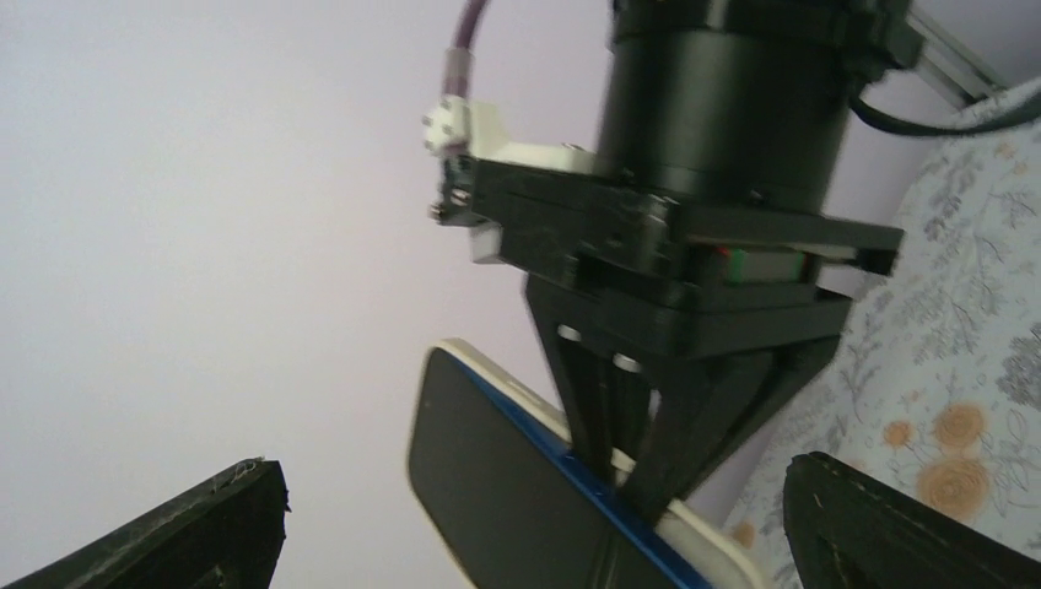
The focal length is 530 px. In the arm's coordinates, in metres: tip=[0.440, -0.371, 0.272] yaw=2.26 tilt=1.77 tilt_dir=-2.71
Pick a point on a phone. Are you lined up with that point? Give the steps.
Phone: pixel (537, 528)
Going straight down, the gripper lands: below the image
Offset right in the image ~ -0.035 m
Offset up in the image ~ 0.063 m
Image right, in the arm's axes = (cos(yaw), sin(yaw)) = (cos(2.26), sin(2.26)) = (-0.636, 0.772)
Image up, in the arm's axes = (-sin(yaw), cos(yaw)) = (-0.772, -0.636)
Move = offset right * image right + offset up * image up = -0.035 * (-0.636, 0.772) + 0.063 * (-0.772, -0.636) = (-0.026, -0.067) m
New position = tip + move = (0.440, -0.371) + (-0.026, -0.067) = (0.414, -0.438) m
Length of the move = sqrt((-0.026)**2 + (-0.067)**2) = 0.072 m
Lined up (within 0.02 m)? 0.072 >= 0.02, so no
